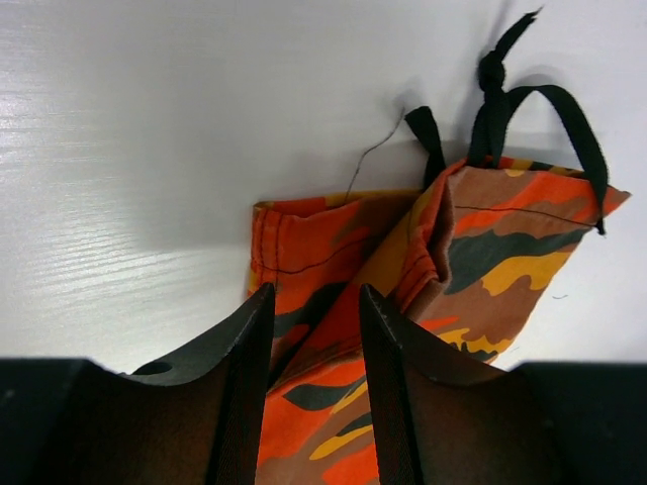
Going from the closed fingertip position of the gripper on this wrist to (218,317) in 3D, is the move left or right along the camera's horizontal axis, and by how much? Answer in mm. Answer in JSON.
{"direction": "left", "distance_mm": 39}

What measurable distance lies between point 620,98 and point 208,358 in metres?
0.235

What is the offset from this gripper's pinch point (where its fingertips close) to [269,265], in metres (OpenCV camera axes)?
(-0.016, -0.011, 0.005)

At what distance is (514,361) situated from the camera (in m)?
0.309

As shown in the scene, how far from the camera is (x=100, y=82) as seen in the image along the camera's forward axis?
10.7 cm

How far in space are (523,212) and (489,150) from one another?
4.5 cm

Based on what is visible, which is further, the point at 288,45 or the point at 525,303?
the point at 525,303

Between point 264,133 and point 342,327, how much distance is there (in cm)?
8.1

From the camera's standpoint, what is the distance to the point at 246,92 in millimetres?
124

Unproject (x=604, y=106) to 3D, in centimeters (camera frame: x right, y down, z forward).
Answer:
(14.3, -7.1, 19.6)

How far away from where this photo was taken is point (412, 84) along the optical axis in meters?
0.146

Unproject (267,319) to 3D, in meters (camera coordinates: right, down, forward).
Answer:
(-0.016, 0.022, 0.122)

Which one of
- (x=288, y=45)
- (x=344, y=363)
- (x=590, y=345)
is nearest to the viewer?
(x=288, y=45)

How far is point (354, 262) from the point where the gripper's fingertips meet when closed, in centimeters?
3.0

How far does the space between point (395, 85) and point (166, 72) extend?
0.078m

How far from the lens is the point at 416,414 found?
0.062 meters

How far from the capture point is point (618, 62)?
0.186 meters

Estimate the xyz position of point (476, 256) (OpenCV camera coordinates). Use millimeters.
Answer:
(77, 5, 195)

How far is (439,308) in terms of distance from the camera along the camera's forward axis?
0.206 metres

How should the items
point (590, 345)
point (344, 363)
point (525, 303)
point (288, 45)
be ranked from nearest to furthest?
point (288, 45)
point (344, 363)
point (525, 303)
point (590, 345)

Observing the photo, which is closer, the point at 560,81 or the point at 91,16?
the point at 91,16

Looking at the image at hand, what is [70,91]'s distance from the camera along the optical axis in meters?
0.106

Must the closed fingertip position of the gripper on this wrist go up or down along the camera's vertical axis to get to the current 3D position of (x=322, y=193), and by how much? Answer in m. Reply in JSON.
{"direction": "up", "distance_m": 0.039}

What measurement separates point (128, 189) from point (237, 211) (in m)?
0.036

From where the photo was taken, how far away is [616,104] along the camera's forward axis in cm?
20.0

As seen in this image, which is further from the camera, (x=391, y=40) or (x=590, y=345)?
(x=590, y=345)

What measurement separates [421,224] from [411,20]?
0.070 meters
